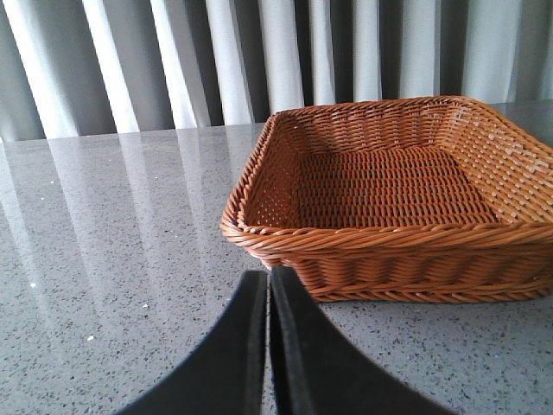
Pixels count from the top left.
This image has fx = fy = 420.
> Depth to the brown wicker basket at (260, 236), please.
approximately 0.249 m
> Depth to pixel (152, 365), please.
approximately 0.258 m
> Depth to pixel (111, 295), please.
approximately 0.327 m
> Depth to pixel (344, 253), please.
approximately 0.246 m
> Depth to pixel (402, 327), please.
approximately 0.265 m
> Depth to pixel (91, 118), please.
approximately 0.807 m
